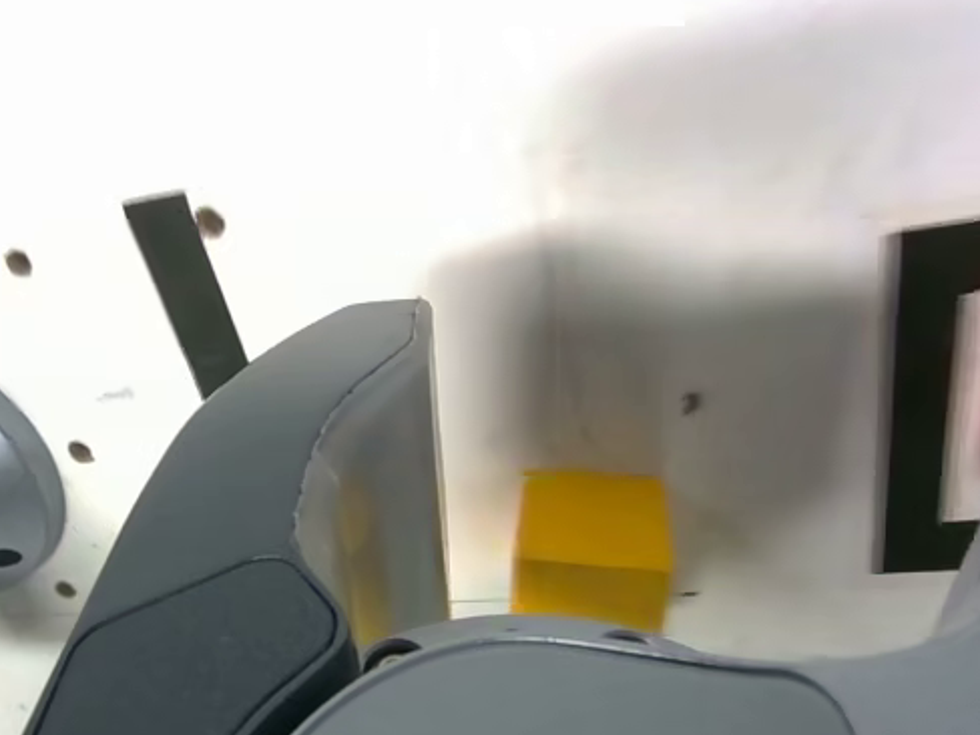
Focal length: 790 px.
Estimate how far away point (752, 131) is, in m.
0.178
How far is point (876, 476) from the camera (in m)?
0.215
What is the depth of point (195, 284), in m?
0.223
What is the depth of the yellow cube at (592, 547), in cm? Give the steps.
Physical size ≈ 3.9 cm
Opposite edges: (517, 540), (673, 556)
Size in the image = √((673 - 517)² + (556 - 540)²) = 157 px
Distance from the camera = focal length · physical size / size in the image = 790 · 3.9 / 157 = 19.6 cm
